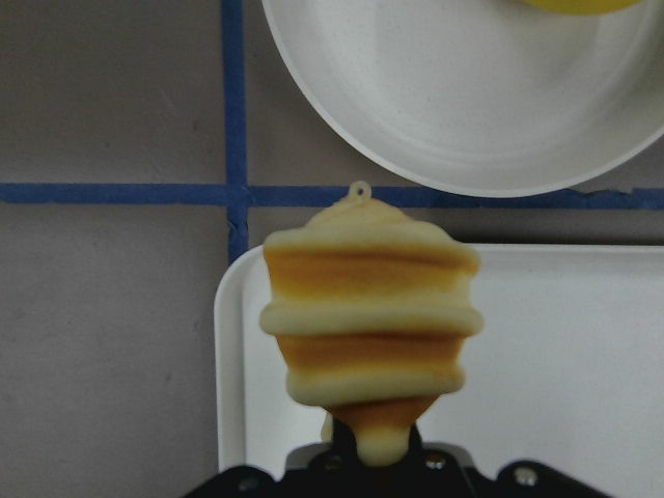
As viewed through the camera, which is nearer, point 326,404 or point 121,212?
point 326,404

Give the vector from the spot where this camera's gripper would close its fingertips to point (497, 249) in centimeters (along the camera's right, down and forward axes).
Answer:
(6.3, -5.7, 6.0)

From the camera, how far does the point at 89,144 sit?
23.0 cm

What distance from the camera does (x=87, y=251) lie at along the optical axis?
237mm

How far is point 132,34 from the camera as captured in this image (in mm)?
223

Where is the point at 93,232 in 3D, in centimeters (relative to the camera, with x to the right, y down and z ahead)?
(-11.8, -0.8, 23.6)

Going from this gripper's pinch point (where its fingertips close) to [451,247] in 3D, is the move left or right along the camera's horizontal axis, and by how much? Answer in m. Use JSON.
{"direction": "right", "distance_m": 0.019}

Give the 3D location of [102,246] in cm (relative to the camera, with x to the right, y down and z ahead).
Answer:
(-11.4, -0.1, 23.7)

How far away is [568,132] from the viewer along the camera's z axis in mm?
218

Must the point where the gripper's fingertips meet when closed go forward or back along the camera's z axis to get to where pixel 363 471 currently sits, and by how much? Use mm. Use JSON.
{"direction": "back", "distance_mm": 45}

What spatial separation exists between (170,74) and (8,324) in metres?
0.150

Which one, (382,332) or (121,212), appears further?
(121,212)

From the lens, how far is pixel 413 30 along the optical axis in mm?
216

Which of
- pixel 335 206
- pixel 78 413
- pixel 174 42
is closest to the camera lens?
pixel 335 206

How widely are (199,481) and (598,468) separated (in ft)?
0.676

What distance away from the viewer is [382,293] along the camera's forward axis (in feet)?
0.386

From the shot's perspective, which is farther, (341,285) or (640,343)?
(640,343)

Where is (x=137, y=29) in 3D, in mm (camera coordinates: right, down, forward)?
(-91, -101, 222)

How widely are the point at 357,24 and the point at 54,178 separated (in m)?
0.161

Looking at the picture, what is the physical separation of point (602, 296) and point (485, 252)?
0.063 meters

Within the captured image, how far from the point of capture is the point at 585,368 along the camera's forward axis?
0.239 meters

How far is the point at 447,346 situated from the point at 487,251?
11.7cm

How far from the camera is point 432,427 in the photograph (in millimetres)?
244

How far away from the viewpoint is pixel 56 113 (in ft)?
0.749

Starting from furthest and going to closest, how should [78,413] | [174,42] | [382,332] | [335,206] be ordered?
[78,413] > [174,42] > [335,206] > [382,332]

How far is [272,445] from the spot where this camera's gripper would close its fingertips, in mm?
106

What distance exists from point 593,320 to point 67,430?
0.273m
